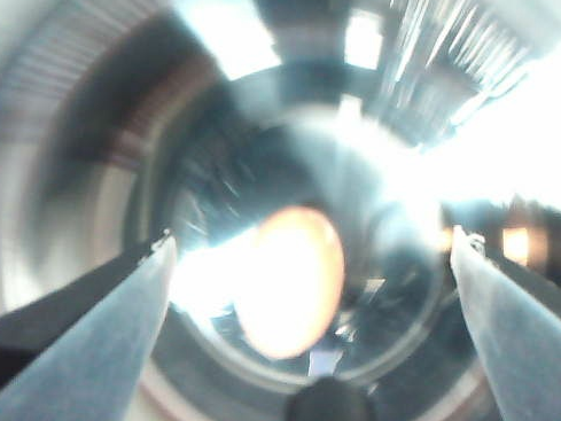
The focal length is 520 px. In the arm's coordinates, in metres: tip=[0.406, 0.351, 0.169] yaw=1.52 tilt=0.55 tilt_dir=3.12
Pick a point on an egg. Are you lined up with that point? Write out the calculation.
Egg: at (290, 278)
Where the gripper would land: (325, 242)
Offset right in the image ≈ -0.017 m
Offset up in the image ≈ -0.017 m
Image right, in the arm's axes = (cos(yaw), sin(yaw)) = (cos(1.52), sin(1.52)) = (0.051, 0.999)
Image up, in the arm's axes = (-sin(yaw), cos(yaw)) = (-0.999, 0.051)
Move = offset right · image right + offset up · image up = -0.017 · (0.051, 0.999) + (-0.017) · (-0.999, 0.051) = (0.016, -0.018) m
Target = tip + move = (0.406, 0.351) + (0.016, -0.018) = (0.422, 0.333) m
Length of the move = √(0.016² + (-0.018)²) = 0.024 m
Lined up (within 0.02 m)? 0.024 ≥ 0.02, so no
